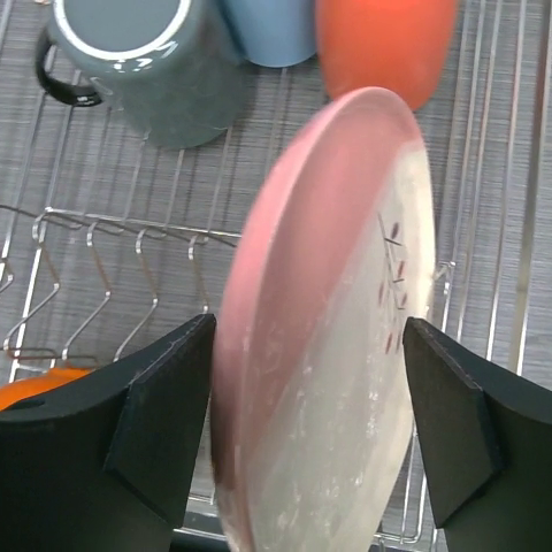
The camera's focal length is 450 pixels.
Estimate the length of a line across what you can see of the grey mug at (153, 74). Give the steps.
Physical size ≈ 12.6 cm
Opposite edges: (36, 74), (246, 74)
Size in pixels = 246 - 36 = 210 px
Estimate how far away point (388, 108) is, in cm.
18.2
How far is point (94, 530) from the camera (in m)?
0.074
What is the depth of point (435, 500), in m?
0.112
